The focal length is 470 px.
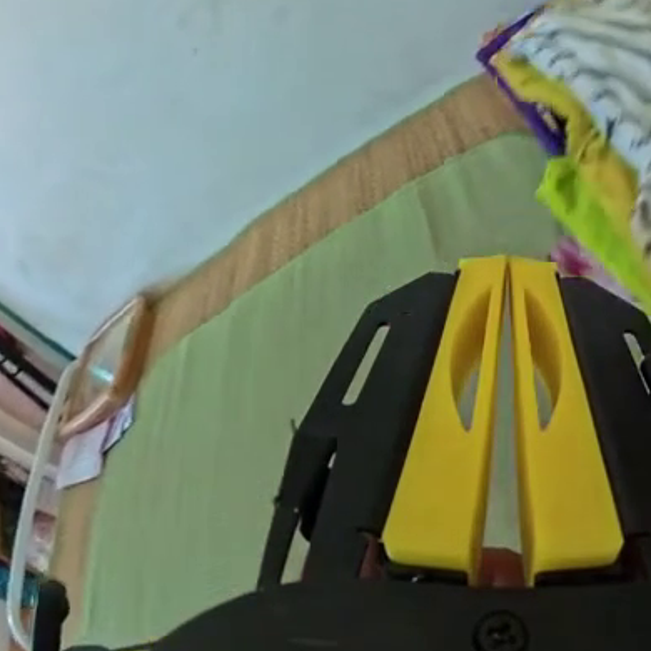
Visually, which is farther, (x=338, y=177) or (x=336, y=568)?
(x=338, y=177)

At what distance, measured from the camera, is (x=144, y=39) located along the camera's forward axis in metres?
0.890

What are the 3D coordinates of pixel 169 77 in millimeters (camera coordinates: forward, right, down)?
(952, -374, -508)

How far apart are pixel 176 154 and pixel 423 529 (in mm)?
1172

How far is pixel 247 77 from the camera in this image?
0.952 meters

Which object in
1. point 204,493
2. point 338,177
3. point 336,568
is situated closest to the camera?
point 336,568

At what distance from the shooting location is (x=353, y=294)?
2.497 ft

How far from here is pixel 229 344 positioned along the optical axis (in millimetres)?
967

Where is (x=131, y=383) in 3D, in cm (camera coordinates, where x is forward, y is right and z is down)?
(119.4, -49.6, 14.6)

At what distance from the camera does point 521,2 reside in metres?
0.778

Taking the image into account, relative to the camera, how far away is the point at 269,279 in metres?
0.991

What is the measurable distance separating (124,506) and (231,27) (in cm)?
98.1

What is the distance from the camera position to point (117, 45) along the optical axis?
89.9cm

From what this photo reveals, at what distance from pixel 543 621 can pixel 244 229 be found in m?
1.250

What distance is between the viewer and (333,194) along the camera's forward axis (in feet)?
3.311

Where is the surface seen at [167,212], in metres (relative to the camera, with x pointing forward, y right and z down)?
(1.212, -0.418, -0.272)

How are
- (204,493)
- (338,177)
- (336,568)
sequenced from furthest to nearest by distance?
(338,177)
(204,493)
(336,568)

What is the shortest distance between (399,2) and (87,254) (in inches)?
41.42

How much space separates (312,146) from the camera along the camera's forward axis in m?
1.066

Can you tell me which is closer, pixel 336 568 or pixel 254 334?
pixel 336 568

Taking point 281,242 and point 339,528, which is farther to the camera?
point 281,242

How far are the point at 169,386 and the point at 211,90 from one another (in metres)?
0.636

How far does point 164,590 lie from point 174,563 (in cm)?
4.8
